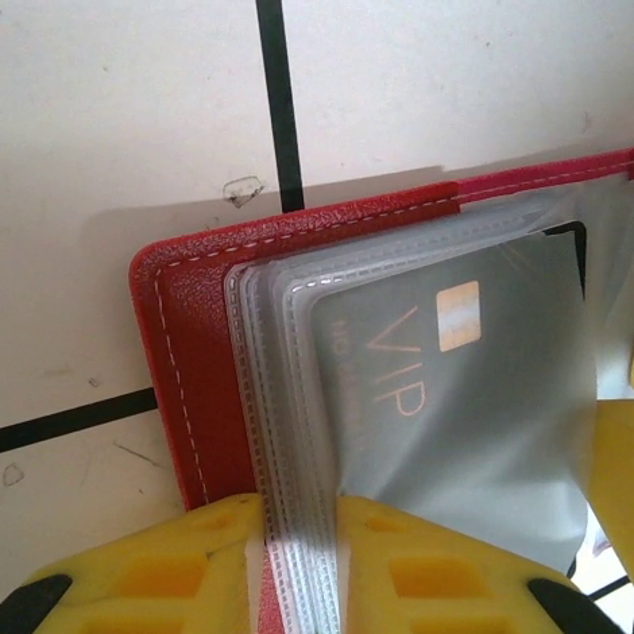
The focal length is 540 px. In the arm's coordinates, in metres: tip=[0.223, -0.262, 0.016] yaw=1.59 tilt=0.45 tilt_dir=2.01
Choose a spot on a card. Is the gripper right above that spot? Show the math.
Card: pixel (455, 405)
Spot straight below the gripper: (298, 521)
Gap right in the image: about 0.031 m
Gap up in the image: about 0.017 m
Image right, in the arm's axes = (cos(yaw), sin(yaw)) = (cos(1.59), sin(1.59)) = (-0.019, 1.000)
Image up, in the arm's axes = (-sin(yaw), cos(yaw)) = (-1.000, -0.019)
Move = gap right * image right + gap up * image up = 0.031 * (-0.019, 1.000) + 0.017 * (-1.000, -0.019) = (-0.018, 0.031) m
Goal = tip + move = (0.223, -0.262) + (-0.018, 0.031) = (0.205, -0.231) m
Distance to move = sqrt((-0.018)^2 + 0.031^2) = 0.036 m
Lined up (within 0.02 m)? 0.036 >= 0.02, so no
